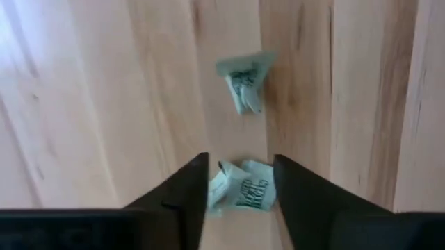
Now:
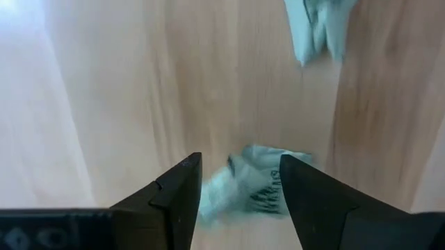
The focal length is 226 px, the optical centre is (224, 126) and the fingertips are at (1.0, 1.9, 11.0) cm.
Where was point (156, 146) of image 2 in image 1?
[159, 165]
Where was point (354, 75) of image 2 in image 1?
[273, 118]
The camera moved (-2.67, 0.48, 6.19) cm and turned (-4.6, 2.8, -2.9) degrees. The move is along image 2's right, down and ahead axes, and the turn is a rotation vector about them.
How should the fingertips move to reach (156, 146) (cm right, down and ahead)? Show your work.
Same point in image 1: (159, 165)
Lens distortion: small
With the camera's turn undone = (159, 165) rotated by (4.6, -2.8, 2.9) degrees = (146, 143)
Parallax in x = 146 - 156 = -10 px
Pixels from centre = 146 - 224 = -78 px
Depth = (focal length * move right - pixels from centre * move ahead) / parallax = (226 * (-2.67) - (-78) * 6.19) / (-10) = (-603.42 - (-482.82)) / (-10) = -120.6 / (-10) = 12.1 cm
Right of the camera = (x - centre x) * depth / focal length = (156 - 224) * 12.1 / 226 = -3.6 cm
Down from the camera = (y - centre y) * depth / focal length = (146 - 126) * 12.1 / 226 = 1.1 cm
Offset = (right, down, depth) - fingertips = (-3.6, 1.1, 12.1) - (1.0, 1.9, 11.0) = (-4.6, -0.8, 1.1) cm
Between the fingers? maybe
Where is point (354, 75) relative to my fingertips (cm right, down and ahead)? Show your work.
Same point in image 1: (273, 118)
Lens distortion: small
With the camera's turn undone = (273, 118) rotated by (4.6, -2.8, 2.9) degrees = (263, 102)
Parallax in x = 263 - 354 = -91 px
Pixels from centre = 263 - 224 = 39 px
Depth = (focal length * move right - pixels from centre * move ahead) / parallax = (226 * (-2.67) - 39 * 6.19) / (-91) = (-603.42 - 241.41) / (-91) = -844.83 / (-91) = 9.3 cm
Right of the camera = (x - centre x) * depth / focal length = (354 - 224) * 9.3 / 226 = 5.3 cm
Down from the camera = (y - centre y) * depth / focal length = (75 - 126) * 9.3 / 226 = -2.1 cm
Offset = (right, down, depth) - fingertips = (5.3, -2.1, 9.3) - (1.0, 1.9, 11.0) = (4.3, -4.0, -1.7) cm
Between the fingers? no
